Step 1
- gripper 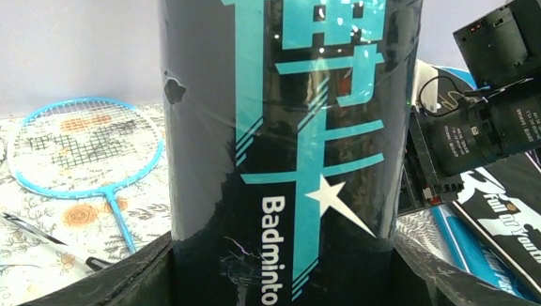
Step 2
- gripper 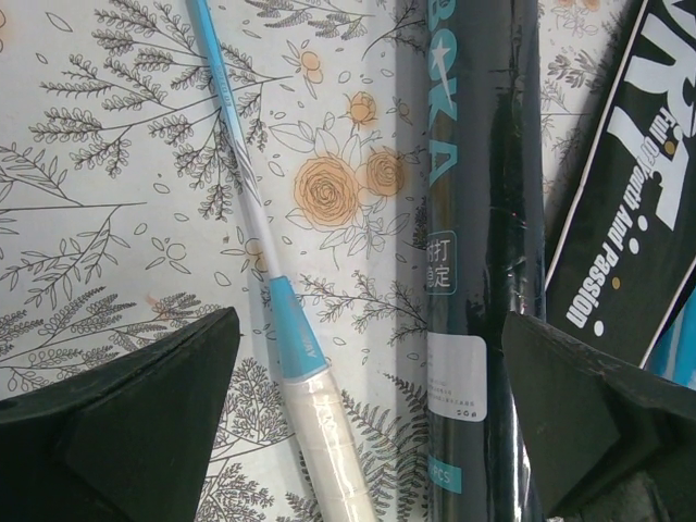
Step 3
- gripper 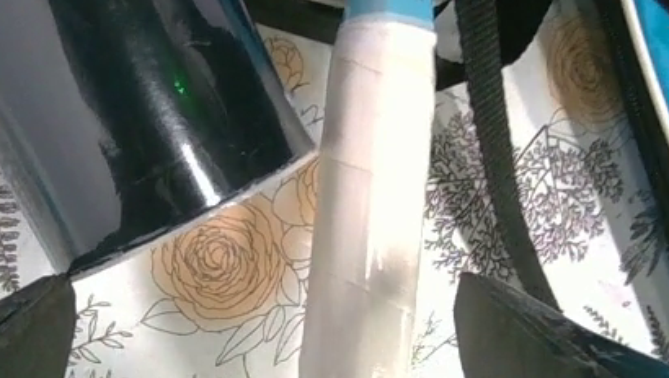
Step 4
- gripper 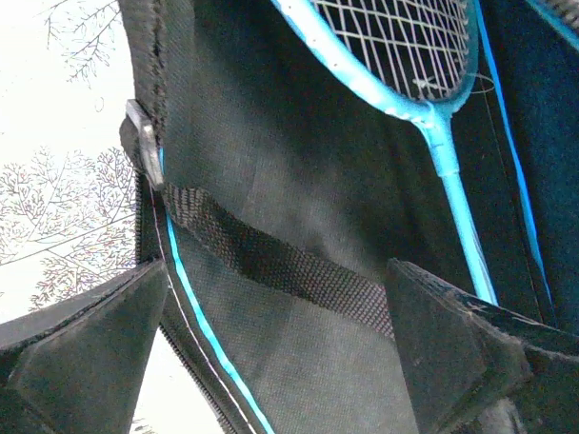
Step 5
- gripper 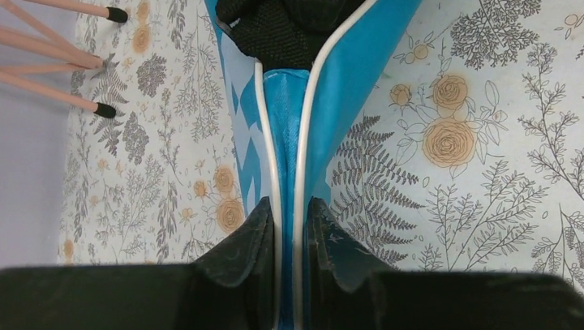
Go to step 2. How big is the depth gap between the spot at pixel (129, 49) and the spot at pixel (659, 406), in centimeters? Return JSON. {"answer_cm": 14.1}
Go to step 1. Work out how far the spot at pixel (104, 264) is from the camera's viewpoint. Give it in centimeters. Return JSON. {"answer_cm": 41.4}
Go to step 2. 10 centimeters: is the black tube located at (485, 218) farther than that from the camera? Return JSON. {"answer": true}
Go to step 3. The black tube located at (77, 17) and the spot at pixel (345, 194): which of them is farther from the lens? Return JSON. {"answer": "spot at pixel (345, 194)"}
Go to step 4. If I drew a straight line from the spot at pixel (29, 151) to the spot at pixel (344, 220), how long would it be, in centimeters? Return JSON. {"answer_cm": 14.9}
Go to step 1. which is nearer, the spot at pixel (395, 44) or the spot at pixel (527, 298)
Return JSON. {"answer": "spot at pixel (395, 44)"}
